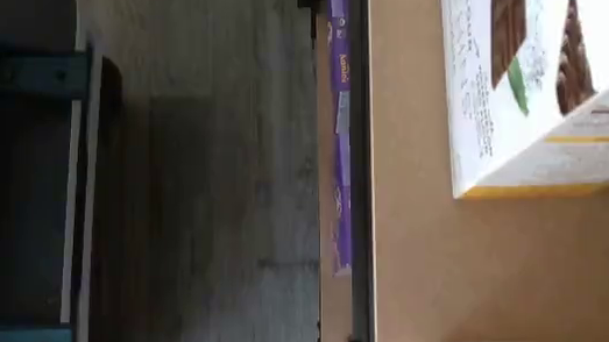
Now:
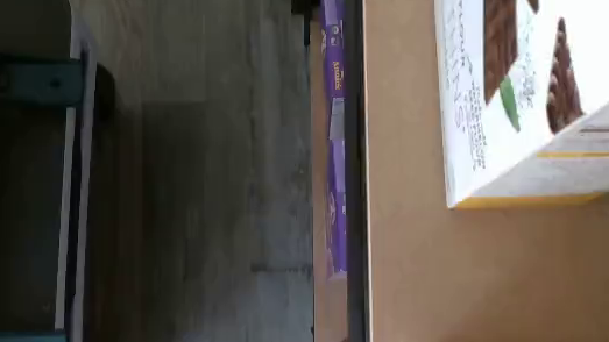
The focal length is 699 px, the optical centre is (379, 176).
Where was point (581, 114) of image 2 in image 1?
[593, 93]
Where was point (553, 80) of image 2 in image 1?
[563, 59]
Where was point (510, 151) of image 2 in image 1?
[518, 137]
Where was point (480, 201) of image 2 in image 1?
[487, 191]
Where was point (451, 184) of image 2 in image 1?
[457, 173]
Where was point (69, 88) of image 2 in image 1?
[74, 81]
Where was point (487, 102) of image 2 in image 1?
[494, 87]
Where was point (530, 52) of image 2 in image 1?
[539, 31]
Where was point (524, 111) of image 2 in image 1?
[533, 93]
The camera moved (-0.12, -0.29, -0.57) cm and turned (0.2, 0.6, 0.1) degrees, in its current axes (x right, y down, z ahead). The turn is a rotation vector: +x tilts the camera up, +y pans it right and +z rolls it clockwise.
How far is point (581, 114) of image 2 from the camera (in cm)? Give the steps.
In image 1: (593, 93)
Lens distortion: small
Corrected for the turn = (593, 93) rotated by (-0.2, -0.6, -0.1) degrees = (585, 95)
Parallax in y = 95 - 114 = -19 px
Pixels from centre = 95 - 176 = -81 px
Depth = (focal length · move down - pixels from centre · move ahead) / parallax = (699 · (-0.29) - (-81) · (-0.57)) / (-19) = (-202.71 - 46.17) / (-19) = -248.88 / (-19) = 13.1 cm
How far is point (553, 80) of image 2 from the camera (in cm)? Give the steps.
In image 1: (563, 59)
Lens distortion: small
Corrected for the turn = (563, 59) rotated by (-0.2, -0.6, -0.1) degrees = (555, 62)
Parallax in y = 62 - 80 = -18 px
Pixels from centre = 62 - 176 = -114 px
Depth = (focal length · move down - pixels from centre · move ahead) / parallax = (699 · (-0.29) - (-114) · (-0.57)) / (-18) = (-202.71 - 64.98) / (-18) = -267.69 / (-18) = 14.9 cm
